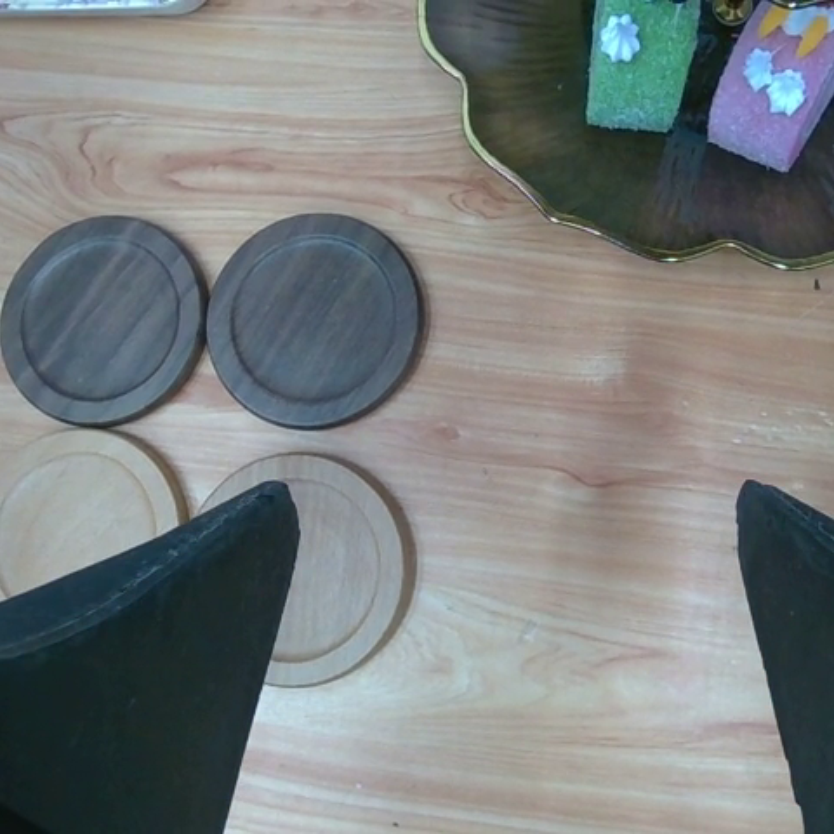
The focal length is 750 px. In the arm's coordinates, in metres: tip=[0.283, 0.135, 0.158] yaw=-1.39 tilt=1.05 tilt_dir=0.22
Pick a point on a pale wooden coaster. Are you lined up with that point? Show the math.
Pale wooden coaster: pixel (348, 586)
Going straight down, the gripper lands at: (530, 521)
Error right in the image ~ -0.070 m
Error up in the image ~ -0.025 m
Image right, in the arm's axes = (cos(yaw), sin(yaw)) = (cos(-1.39), sin(-1.39)) = (0.180, -0.984)
Image up, in the arm's axes = (-sin(yaw), cos(yaw)) = (0.984, 0.180)
Move = error right * image right + error up * image up = -0.070 * (0.180, -0.984) + (-0.025) * (0.984, 0.180) = (-0.037, 0.064) m
Goal = tip + move = (0.283, 0.135) + (-0.037, 0.064) = (0.246, 0.199) m
Distance to move = sqrt((-0.037)**2 + 0.064**2) = 0.074 m
Lined up (within 0.02 m)? 0.074 >= 0.02, so no
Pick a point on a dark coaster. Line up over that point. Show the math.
Dark coaster: pixel (108, 294)
Going straight down, the gripper lands at: (530, 521)
Error right in the image ~ -0.176 m
Error up in the image ~ 0.094 m
Image right, in the arm's axes = (cos(yaw), sin(yaw)) = (cos(-1.39), sin(-1.39)) = (0.180, -0.984)
Image up, in the arm's axes = (-sin(yaw), cos(yaw)) = (0.984, 0.180)
Move = error right * image right + error up * image up = -0.176 * (0.180, -0.984) + 0.094 * (0.984, 0.180) = (0.061, 0.190) m
Goal = tip + move = (0.283, 0.135) + (0.061, 0.190) = (0.344, 0.325) m
Distance to move = sqrt(0.061**2 + 0.190**2) = 0.200 m
Lined up already (within 0.02 m)? 0.200 >= 0.02, so no
